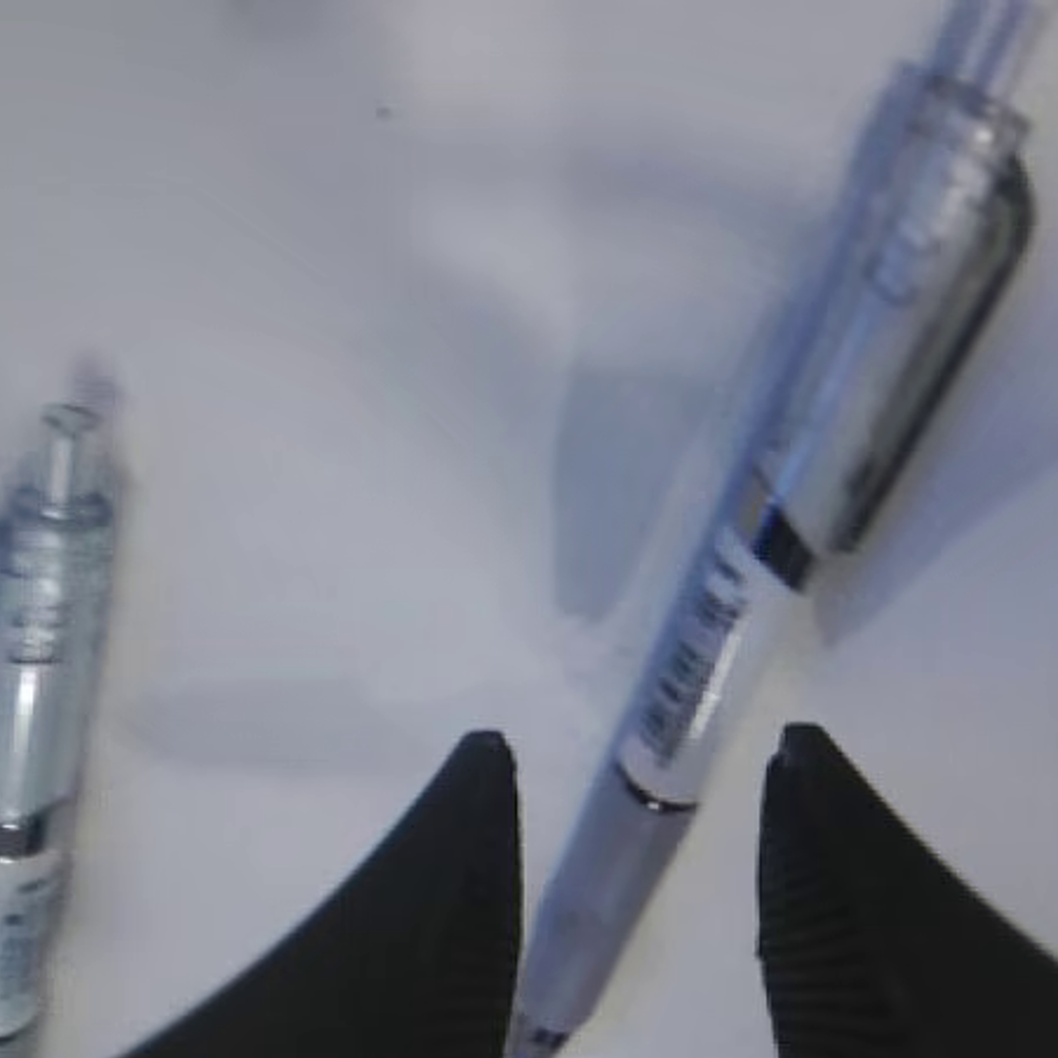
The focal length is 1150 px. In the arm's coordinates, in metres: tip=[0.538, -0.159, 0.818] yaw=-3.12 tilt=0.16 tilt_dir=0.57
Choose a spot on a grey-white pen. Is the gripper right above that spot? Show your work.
Grey-white pen: at (699, 682)
Going straight down, the gripper lands at: (646, 684)
Error right in the image ≈ 0.006 m
Error up in the image ≈ 0.002 m
Image right, in the arm's axes = (cos(yaw), sin(yaw)) = (cos(-3.12), sin(-3.12)) = (-1.000, -0.022)
Image up, in the arm's axes = (-sin(yaw), cos(yaw)) = (0.022, -1.000)
Move = error right × image right + error up × image up = 0.006 × (-1.000, -0.022) + 0.002 × (0.022, -1.000) = (-0.006, -0.002) m
Target = tip + move = (0.538, -0.159) + (-0.006, -0.002) = (0.532, -0.161) m
Length of the move = √((-0.006)² + (-0.002)²) = 0.006 m
Lined up (within 0.02 m)? 0.006 < 0.02, so yes
